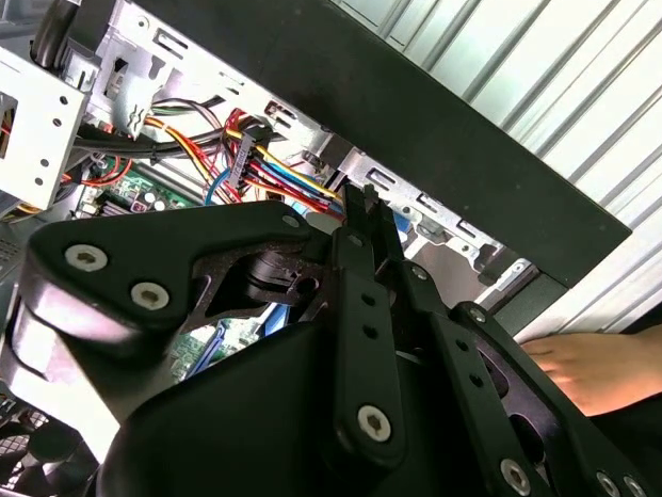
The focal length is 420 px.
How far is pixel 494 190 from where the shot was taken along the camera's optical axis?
17.0cm

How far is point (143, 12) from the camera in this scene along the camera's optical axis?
14.0 cm

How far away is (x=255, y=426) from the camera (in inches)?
2.52

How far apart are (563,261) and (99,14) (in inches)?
8.12

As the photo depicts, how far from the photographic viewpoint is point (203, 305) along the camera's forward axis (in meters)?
0.10

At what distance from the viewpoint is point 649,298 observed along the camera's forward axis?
418 millimetres

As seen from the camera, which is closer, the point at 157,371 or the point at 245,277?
the point at 157,371

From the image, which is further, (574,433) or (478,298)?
(478,298)

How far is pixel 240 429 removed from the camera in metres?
0.06

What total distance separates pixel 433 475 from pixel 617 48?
35.2cm

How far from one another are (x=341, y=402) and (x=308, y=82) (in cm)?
11.8

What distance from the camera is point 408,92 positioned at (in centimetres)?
15.0

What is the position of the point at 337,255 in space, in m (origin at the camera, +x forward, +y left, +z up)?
(0.112, -0.002, -0.002)

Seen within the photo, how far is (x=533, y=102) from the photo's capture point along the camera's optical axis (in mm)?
323

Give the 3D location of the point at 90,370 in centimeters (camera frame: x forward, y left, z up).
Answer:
(6.7, 3.8, -1.9)

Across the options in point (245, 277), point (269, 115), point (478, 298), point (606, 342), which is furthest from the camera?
point (606, 342)

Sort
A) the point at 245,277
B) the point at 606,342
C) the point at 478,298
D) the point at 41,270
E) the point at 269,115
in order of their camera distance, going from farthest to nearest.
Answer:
the point at 606,342 > the point at 478,298 > the point at 269,115 > the point at 245,277 > the point at 41,270

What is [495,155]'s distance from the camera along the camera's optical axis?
0.531 ft

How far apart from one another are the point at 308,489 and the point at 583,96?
360 millimetres

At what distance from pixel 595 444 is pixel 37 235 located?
11.6 cm

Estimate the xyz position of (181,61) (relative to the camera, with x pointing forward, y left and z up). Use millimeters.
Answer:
(149, 53, 67)

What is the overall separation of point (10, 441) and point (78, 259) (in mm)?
404

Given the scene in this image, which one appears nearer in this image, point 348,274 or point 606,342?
point 348,274
